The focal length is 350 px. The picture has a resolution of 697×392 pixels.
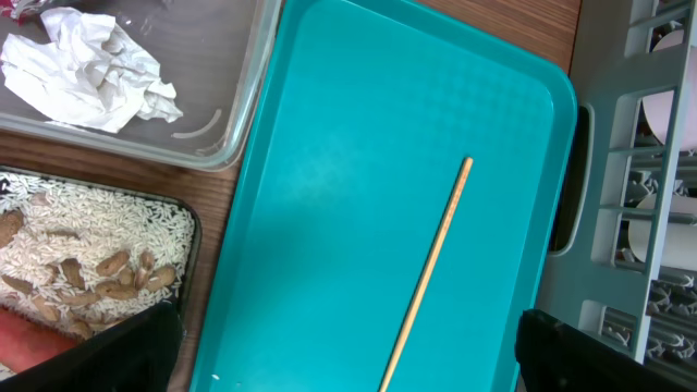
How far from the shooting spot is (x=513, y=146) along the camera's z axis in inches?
13.84

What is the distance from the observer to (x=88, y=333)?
24.4cm

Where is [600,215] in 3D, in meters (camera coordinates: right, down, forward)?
(0.229, 0.016, 0.320)

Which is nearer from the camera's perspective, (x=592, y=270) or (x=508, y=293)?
(x=592, y=270)

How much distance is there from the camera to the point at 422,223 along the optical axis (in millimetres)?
327

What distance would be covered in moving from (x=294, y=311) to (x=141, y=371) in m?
0.223

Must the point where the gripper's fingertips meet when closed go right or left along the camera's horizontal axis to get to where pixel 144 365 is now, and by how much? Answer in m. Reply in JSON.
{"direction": "left", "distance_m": 0.046}

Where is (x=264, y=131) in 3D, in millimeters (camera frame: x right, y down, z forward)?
(-67, -52, 277)

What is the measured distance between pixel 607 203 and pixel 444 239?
0.149 metres

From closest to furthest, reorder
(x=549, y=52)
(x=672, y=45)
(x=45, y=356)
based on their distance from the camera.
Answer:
(x=45, y=356) → (x=672, y=45) → (x=549, y=52)

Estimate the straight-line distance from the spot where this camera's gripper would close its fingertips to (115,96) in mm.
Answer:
207

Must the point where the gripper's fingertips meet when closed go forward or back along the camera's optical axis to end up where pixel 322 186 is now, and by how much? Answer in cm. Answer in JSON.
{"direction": "forward", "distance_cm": 20.3}

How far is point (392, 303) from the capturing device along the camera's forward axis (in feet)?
1.057

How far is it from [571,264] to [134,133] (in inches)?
15.41

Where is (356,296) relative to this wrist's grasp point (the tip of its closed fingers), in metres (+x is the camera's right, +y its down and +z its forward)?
(0.007, 0.054, 0.216)

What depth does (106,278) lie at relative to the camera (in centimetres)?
24.9

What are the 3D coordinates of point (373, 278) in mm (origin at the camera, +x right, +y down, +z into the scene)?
(21, 72, 315)

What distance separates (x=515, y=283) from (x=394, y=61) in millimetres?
251

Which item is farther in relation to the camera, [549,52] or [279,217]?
[549,52]

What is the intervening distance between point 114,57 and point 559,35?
15.91 inches

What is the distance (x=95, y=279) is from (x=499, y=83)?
37.8 cm

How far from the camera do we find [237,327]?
284 millimetres

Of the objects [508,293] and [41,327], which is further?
[508,293]

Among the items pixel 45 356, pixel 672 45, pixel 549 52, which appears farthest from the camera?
pixel 549 52

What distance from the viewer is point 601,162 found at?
1.073 ft

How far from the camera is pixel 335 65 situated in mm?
297

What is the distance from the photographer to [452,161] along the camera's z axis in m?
0.333
